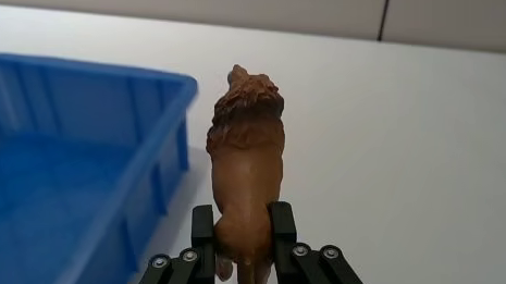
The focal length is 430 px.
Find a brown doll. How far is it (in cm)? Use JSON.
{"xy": [247, 132], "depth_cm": 17.2}
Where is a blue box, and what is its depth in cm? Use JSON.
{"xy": [34, 170], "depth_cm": 32.6}
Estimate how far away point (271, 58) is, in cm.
48.8
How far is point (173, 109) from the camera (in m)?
0.281
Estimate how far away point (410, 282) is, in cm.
25.2
